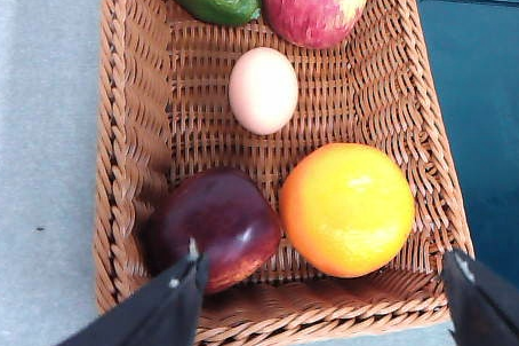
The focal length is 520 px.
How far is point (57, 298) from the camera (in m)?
0.286
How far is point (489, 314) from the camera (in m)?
0.097
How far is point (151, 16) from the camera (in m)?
0.333
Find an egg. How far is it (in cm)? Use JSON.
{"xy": [263, 79], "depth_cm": 31.6}
